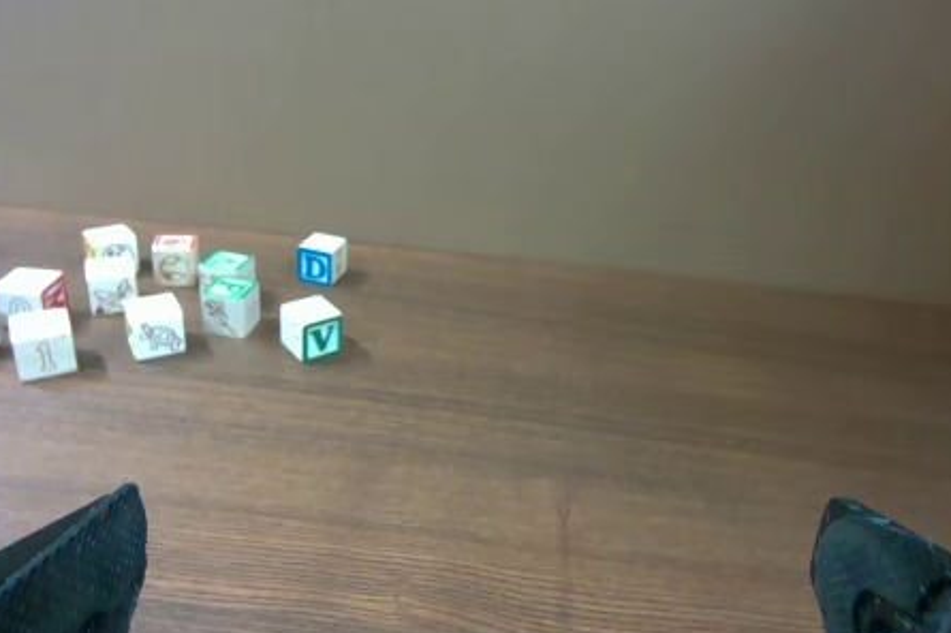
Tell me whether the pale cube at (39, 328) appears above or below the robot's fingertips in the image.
above
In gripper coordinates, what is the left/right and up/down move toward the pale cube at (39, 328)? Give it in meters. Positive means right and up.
-0.257, -0.122
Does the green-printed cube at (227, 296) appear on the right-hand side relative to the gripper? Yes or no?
no
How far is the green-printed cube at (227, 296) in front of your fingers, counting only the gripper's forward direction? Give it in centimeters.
33.2
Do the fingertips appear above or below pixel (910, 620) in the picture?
above
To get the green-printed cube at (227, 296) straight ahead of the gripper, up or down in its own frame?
down
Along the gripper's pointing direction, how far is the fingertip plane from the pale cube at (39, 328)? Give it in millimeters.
276
